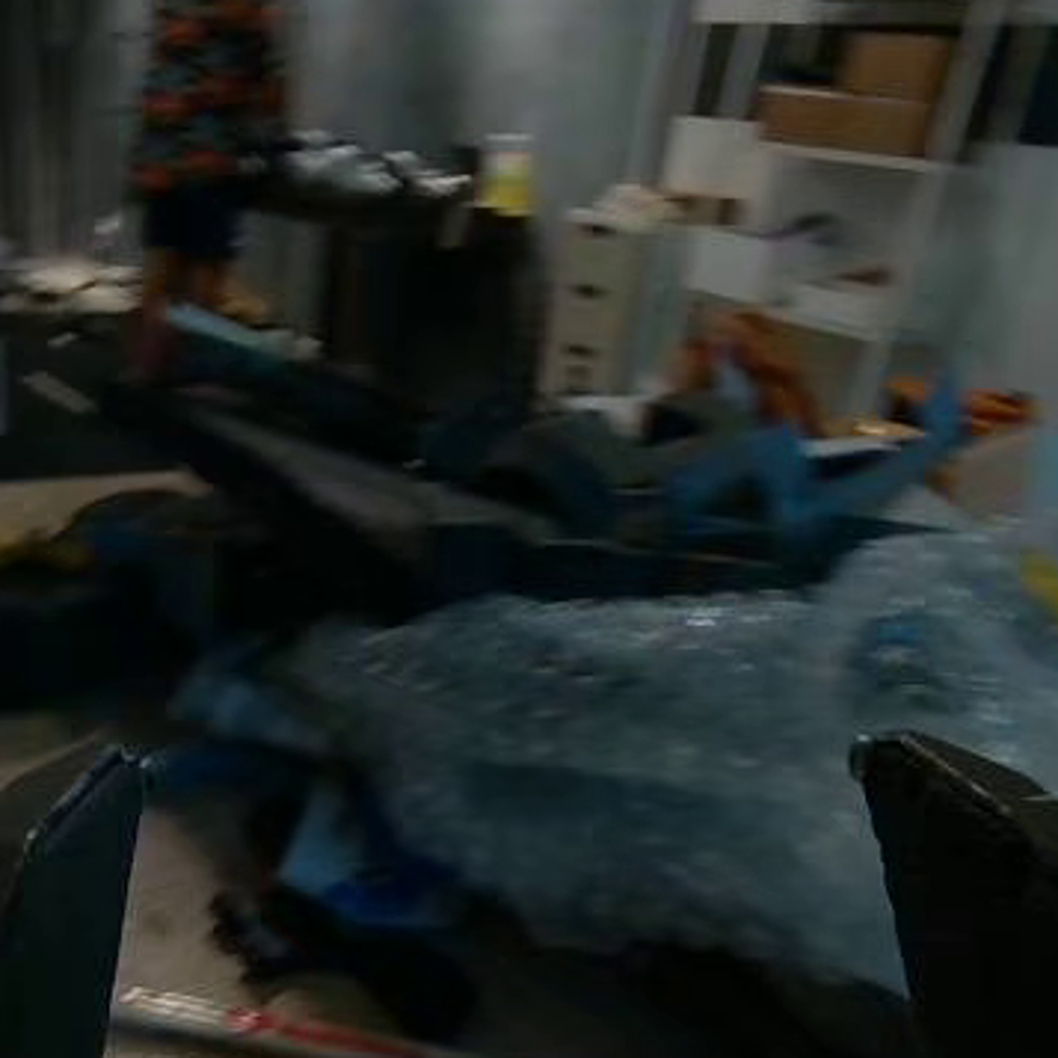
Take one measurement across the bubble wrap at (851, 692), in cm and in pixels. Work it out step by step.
Actual size ≈ 8.2 cm
Edges: (802, 966), (879, 543)
Size in pixels = √((879 − 802)² + (966 − 543)²) = 430 px
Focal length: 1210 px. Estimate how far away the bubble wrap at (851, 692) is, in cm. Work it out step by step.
Distance = focal length × actual size / size in pixels = 1210 × 8.2 / 430 = 23.1 cm
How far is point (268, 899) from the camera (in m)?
0.33
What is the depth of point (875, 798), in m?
0.11
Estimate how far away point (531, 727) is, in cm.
26.5
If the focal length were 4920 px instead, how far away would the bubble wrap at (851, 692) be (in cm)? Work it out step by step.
Distance = focal length × actual size / size in pixels = 4920 × 8.2 / 430 = 93.8 cm
